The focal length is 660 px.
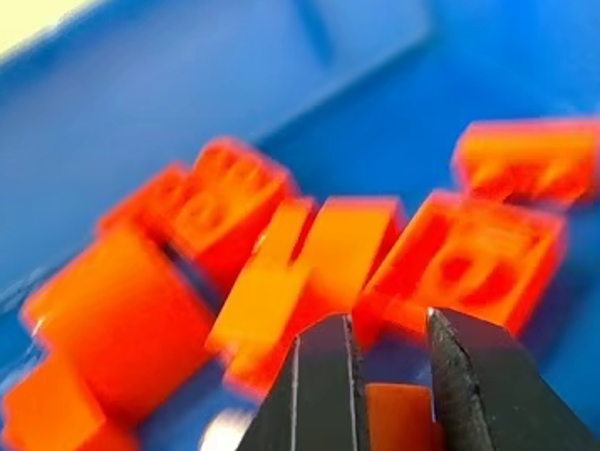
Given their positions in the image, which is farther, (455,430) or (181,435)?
(181,435)

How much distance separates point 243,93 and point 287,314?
101mm

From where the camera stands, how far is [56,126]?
7.78 inches

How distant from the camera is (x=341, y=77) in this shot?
0.23m

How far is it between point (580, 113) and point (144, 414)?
0.13 m

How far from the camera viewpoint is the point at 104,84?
0.648 ft

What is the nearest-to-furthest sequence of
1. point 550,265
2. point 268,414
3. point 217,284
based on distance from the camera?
point 268,414 → point 550,265 → point 217,284

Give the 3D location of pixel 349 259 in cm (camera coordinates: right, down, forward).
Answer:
(1.1, 0.8, 14.5)

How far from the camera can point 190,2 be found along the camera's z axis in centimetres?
19.8

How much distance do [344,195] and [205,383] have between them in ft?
0.22

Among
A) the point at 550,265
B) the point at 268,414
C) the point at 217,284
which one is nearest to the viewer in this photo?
the point at 268,414

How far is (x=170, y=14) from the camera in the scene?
19.7 cm

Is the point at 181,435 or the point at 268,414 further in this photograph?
the point at 181,435

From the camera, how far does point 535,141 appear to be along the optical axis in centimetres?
15.3

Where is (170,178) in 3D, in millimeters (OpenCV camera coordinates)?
(-37, -13, 193)

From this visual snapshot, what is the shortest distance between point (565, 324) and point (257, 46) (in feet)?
0.42

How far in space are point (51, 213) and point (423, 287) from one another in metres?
0.12

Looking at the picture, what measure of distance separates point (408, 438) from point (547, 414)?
21 millimetres

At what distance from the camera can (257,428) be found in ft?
0.23

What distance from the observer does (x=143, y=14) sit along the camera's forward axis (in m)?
0.19

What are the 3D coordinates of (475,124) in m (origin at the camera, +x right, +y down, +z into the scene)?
(0.049, -0.028, 0.187)

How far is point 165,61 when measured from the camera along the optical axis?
20.1 cm

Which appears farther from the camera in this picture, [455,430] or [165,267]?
[165,267]
